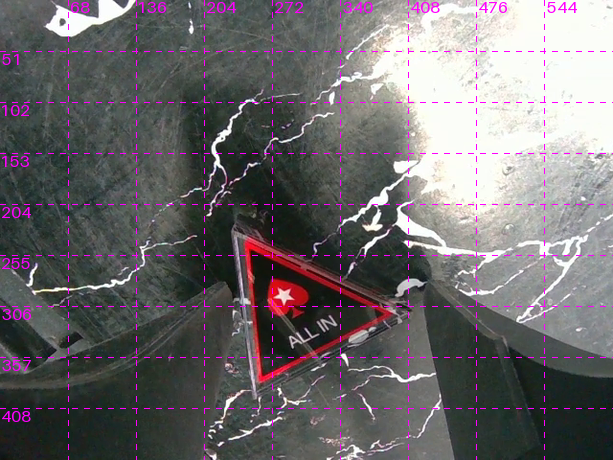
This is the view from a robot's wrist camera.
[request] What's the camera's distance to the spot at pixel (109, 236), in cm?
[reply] 14.8 cm
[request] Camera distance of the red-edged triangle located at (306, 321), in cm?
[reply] 15.2 cm
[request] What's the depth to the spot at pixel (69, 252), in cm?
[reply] 15.1 cm
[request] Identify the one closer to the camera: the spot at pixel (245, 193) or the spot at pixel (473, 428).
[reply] The spot at pixel (473, 428)
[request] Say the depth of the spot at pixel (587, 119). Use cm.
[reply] 12.8 cm
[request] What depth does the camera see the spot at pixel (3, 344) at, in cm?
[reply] 17.2 cm
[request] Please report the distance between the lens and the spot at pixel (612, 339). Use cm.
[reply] 15.9 cm
